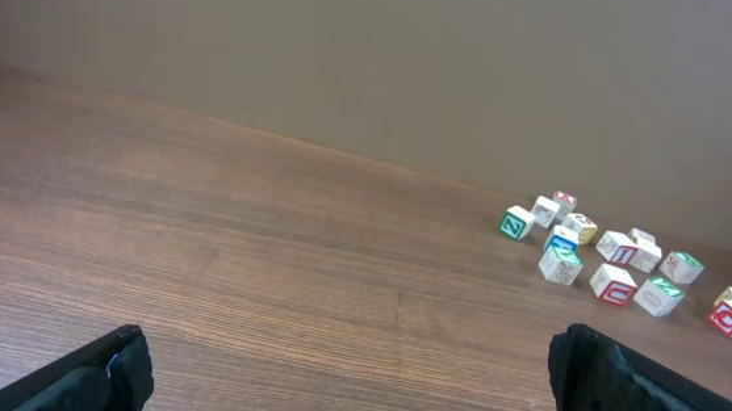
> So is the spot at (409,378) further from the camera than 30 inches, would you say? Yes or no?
no
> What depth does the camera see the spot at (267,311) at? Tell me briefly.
Estimated at 13.0 inches.
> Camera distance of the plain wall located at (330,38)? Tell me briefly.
21.7 inches or so.
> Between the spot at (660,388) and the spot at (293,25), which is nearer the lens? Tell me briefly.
The closer one is the spot at (660,388).
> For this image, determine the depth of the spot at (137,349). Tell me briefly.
The camera is 3.5 inches from the spot at (137,349).
